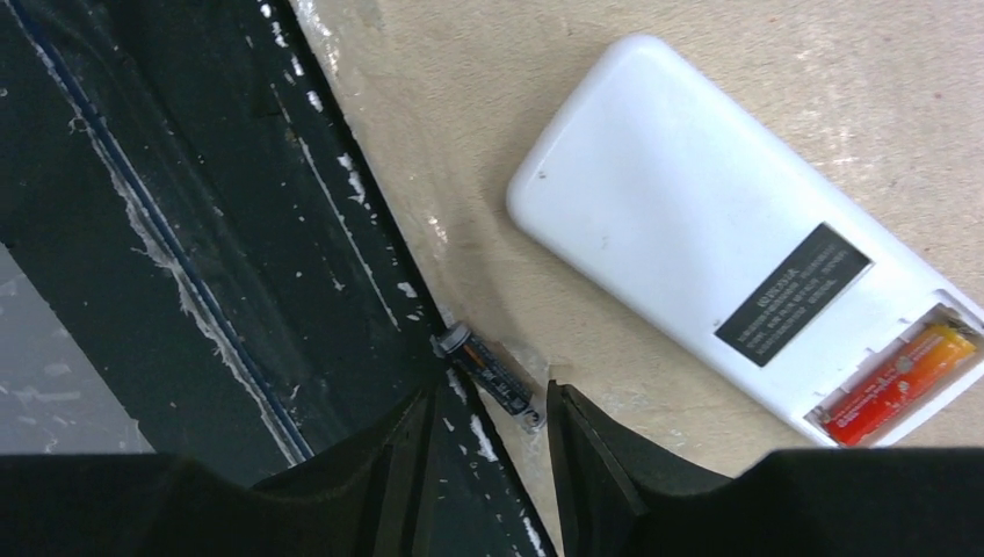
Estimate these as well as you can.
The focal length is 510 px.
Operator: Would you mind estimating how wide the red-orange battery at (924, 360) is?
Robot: About 1.2 cm
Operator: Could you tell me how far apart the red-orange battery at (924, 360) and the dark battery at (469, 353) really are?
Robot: About 12.4 cm
